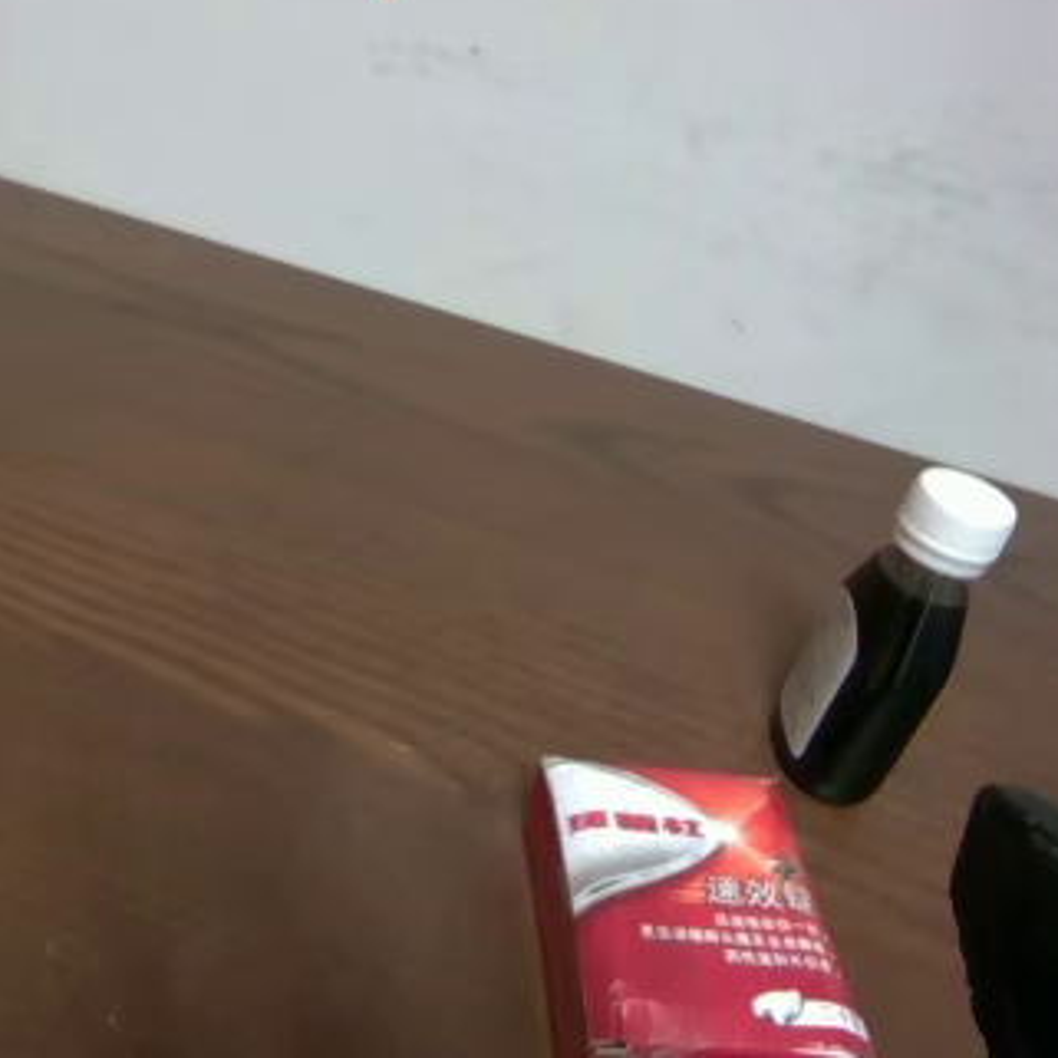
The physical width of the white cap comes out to 1.2 inches.
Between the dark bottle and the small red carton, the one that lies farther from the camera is the dark bottle.
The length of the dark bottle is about 4.5 inches.
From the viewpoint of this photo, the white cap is 12.1 inches away.
